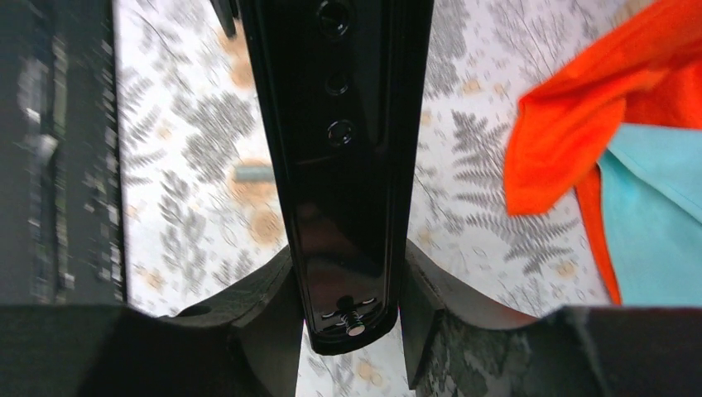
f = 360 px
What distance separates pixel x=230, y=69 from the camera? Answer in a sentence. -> Judging by eye, pixel x=230, y=69 is 33.3 cm from the camera.
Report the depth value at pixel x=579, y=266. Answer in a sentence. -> The photo places pixel x=579, y=266 at a depth of 30.1 cm.
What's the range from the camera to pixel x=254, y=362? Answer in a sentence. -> Pixel x=254, y=362 appears at a camera distance of 6.4 cm.
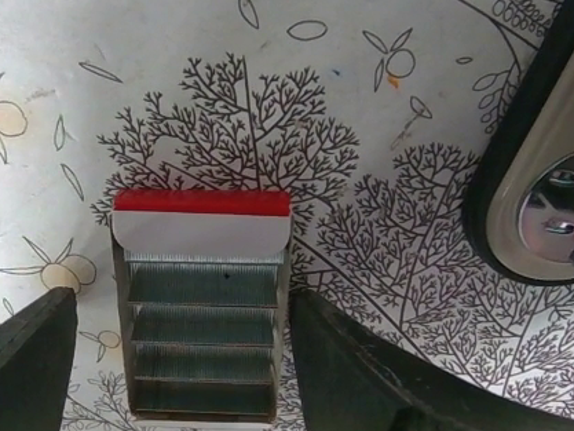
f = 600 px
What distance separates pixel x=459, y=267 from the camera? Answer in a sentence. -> Judging by eye, pixel x=459, y=267 is 15.2 cm from the camera.
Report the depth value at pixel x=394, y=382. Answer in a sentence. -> The photo places pixel x=394, y=382 at a depth of 8.9 cm.
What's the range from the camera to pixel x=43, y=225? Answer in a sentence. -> Pixel x=43, y=225 appears at a camera distance of 13.5 cm.
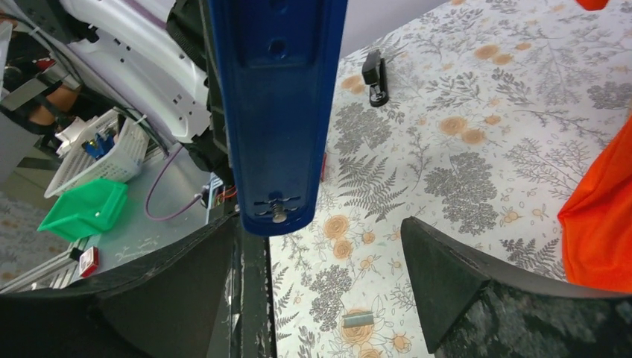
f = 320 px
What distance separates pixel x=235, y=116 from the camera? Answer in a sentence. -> Judging by eye, pixel x=235, y=116 is 10.1 cm from the camera.
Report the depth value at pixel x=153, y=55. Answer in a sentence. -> The photo places pixel x=153, y=55 at a depth of 35.1 cm.
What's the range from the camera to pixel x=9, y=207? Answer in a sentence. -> Pixel x=9, y=207 appears at a camera distance of 189.9 cm.
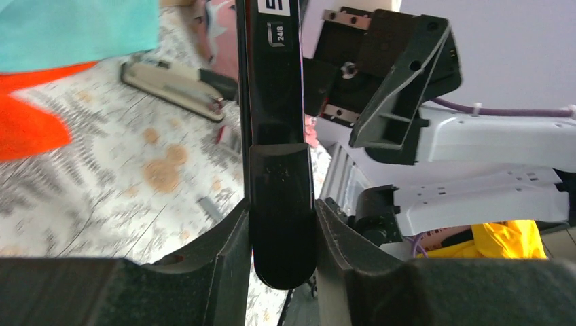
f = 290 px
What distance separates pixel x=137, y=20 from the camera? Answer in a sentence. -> Judging by eye, pixel x=137, y=20 is 39.9 cm from the camera.
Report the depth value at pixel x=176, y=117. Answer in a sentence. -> The photo places pixel x=176, y=117 at a depth of 41.2 cm.
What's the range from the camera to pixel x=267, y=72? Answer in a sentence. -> Pixel x=267, y=72 appears at a camera distance of 12.5 cm.
